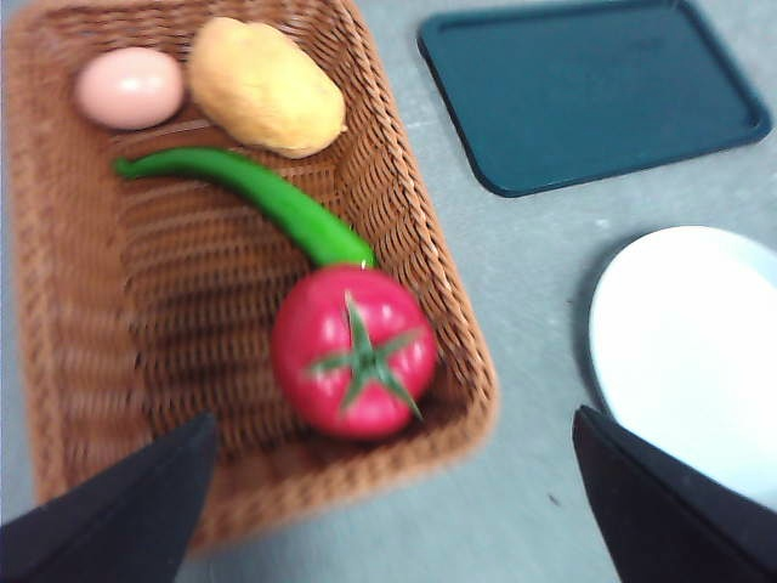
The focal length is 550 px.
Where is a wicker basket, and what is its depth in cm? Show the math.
Pixel: (55, 366)
Endpoints: (15, 286), (447, 249)
Apparent span = √((447 - 15)² + (286 - 249)²) = 434 px
Physical span ≈ 19.8 cm
Distance from the camera = focal length × physical span / apparent span = 550 × 19.8 / 434 = 25.1 cm
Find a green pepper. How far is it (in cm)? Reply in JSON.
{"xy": [262, 201], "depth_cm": 30.8}
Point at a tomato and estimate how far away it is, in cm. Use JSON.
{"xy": [355, 352], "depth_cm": 24.1}
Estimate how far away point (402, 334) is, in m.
0.25
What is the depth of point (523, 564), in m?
0.29
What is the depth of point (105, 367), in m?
0.26
